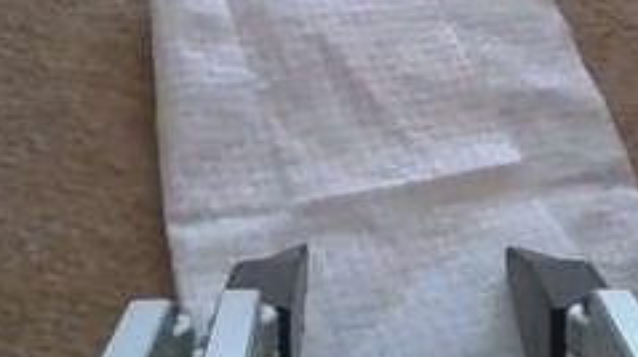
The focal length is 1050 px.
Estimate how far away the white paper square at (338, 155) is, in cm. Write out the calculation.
Actual span ≈ 11.7 cm
Edges: (158, 155), (625, 155)
Span in pixels = 625 − 158 = 467 px
Depth = focal length × actual span / span in pixels = 1050 × 11.7 / 467 = 26.3 cm
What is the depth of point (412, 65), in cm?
28.3
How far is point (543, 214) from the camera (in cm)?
24.8
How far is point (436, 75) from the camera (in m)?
0.28
